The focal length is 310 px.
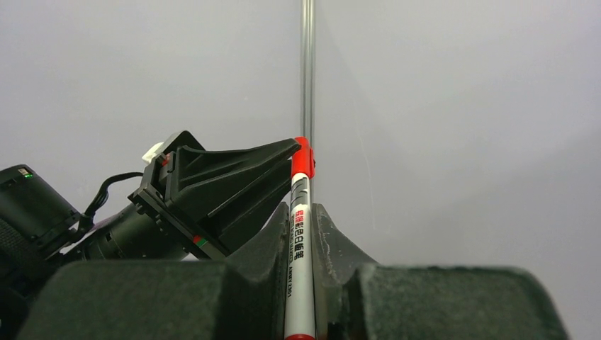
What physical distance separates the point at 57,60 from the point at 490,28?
80.9cm

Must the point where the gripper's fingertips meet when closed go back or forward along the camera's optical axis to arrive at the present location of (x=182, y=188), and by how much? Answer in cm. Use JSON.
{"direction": "forward", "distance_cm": 4.3}

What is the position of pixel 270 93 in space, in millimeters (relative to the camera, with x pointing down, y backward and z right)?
(-216, -829, -90)

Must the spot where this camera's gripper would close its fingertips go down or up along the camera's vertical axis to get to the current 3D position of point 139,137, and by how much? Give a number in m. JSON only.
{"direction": "up", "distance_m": 0.089}

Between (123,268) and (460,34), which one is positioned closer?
(123,268)

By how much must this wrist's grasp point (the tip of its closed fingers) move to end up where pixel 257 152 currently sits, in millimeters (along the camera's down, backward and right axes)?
(-33, -60, -31)

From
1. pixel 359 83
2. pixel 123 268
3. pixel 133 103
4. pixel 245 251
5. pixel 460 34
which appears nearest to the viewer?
pixel 123 268

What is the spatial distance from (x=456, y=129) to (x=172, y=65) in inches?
24.84

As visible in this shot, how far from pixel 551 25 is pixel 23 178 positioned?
78.2cm

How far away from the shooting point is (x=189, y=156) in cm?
24.0

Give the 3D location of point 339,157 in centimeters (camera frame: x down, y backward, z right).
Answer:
(-4.6, -89.3, 10.3)

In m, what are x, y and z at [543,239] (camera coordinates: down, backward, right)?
(0.127, -0.587, 0.465)

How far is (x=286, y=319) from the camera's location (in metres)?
0.087

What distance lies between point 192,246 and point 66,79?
0.509m

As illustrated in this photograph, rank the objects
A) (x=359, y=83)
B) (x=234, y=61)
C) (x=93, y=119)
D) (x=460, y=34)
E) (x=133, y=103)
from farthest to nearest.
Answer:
(x=359, y=83)
(x=234, y=61)
(x=460, y=34)
(x=133, y=103)
(x=93, y=119)

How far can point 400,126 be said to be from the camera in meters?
0.759

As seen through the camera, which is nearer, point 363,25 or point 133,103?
point 133,103

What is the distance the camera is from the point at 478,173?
654 mm

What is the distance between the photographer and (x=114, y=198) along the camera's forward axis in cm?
58.0

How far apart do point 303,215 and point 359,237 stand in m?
0.777

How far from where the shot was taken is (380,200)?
81.7 centimetres

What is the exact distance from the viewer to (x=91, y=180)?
54.7cm

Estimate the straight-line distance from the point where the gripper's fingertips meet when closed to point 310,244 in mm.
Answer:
35

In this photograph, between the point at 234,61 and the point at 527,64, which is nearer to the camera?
the point at 527,64

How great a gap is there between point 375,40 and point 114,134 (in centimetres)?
64.0

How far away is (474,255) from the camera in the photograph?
67.4 cm

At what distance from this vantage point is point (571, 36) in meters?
0.538
